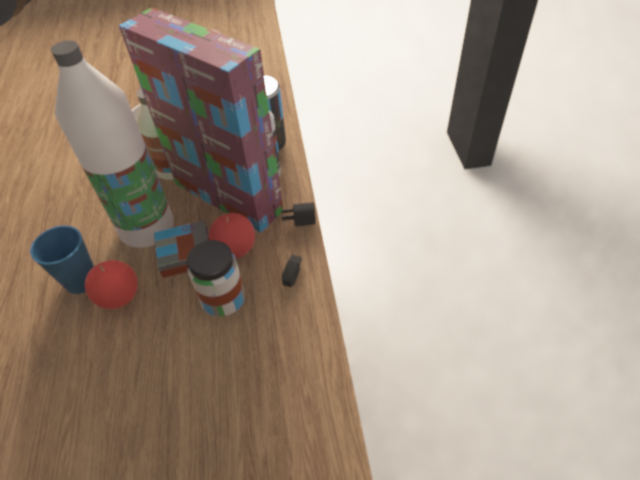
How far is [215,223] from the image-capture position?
0.753 meters

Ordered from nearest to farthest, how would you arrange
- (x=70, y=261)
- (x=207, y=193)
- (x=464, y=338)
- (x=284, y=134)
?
(x=70, y=261) → (x=207, y=193) → (x=284, y=134) → (x=464, y=338)

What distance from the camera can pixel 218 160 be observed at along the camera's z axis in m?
0.743

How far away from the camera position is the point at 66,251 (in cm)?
75.2

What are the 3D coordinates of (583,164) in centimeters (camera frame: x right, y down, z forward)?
(106.0, -30.4, 209.9)

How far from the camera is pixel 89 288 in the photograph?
0.697 m

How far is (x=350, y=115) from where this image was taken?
7.750 feet

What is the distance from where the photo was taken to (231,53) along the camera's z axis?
0.616 metres

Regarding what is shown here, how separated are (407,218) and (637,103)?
1.266 m

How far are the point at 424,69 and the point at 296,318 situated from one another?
2150 millimetres

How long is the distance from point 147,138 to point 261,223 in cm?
23.3

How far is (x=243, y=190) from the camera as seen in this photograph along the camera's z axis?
756 mm

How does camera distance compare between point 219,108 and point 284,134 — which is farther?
point 284,134

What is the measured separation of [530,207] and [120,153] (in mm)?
1666

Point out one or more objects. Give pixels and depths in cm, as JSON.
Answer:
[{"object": "plug", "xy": [291, 271], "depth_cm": 74.0}, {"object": "jar", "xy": [216, 277], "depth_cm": 65.1}]

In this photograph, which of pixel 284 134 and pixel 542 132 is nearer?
pixel 284 134

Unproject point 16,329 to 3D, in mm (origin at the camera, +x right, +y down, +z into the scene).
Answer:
(-420, 124, 722)

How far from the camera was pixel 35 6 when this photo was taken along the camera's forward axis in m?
1.324
